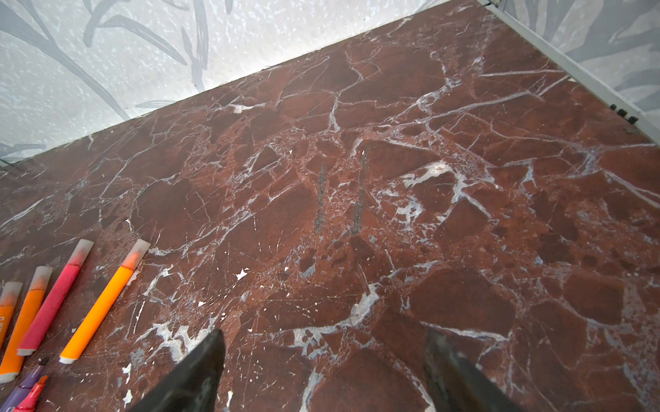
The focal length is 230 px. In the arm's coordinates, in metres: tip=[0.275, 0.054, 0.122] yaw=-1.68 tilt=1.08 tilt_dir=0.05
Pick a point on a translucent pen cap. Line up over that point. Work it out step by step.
Translucent pen cap: at (141, 246)
Spot straight below the gripper: (359, 356)
Gap right in the picture ~ -0.270 m
Gap up in the picture ~ 0.118 m
Picture right, in the arm's axes = (cos(yaw), sin(yaw)) = (cos(-1.68), sin(-1.68)) = (-0.109, -0.994)
Picture up, in the arm's axes = (-sin(yaw), cos(yaw)) = (0.994, -0.109)
Move = gap right * picture right + gap up * picture up = -0.270 * (-0.109, -0.994) + 0.118 * (0.994, -0.109) = (0.147, 0.256) m
Goal = tip + move = (0.275, 0.054) + (0.147, 0.256) = (0.422, 0.310) m
Distance to move = sqrt(0.147**2 + 0.256**2) = 0.295 m
Lined up before moving (within 0.02 m)? 0.295 >= 0.02, so no
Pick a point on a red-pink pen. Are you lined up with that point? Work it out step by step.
Red-pink pen: at (86, 245)
Spot straight below the gripper: (359, 356)
Gap right in the picture ~ -0.374 m
Gap up in the picture ~ 0.133 m
Picture right, in the arm's axes = (cos(yaw), sin(yaw)) = (cos(-1.68), sin(-1.68)) = (-0.109, -0.994)
Picture up, in the arm's axes = (-sin(yaw), cos(yaw)) = (0.994, -0.109)
Move = gap right * picture right + gap up * picture up = -0.374 * (-0.109, -0.994) + 0.133 * (0.994, -0.109) = (0.173, 0.357) m
Goal = tip + move = (0.275, 0.054) + (0.173, 0.357) = (0.448, 0.411) m
Distance to move = sqrt(0.173**2 + 0.357**2) = 0.397 m
Lined up (within 0.02 m)? 0.397 >= 0.02, so no
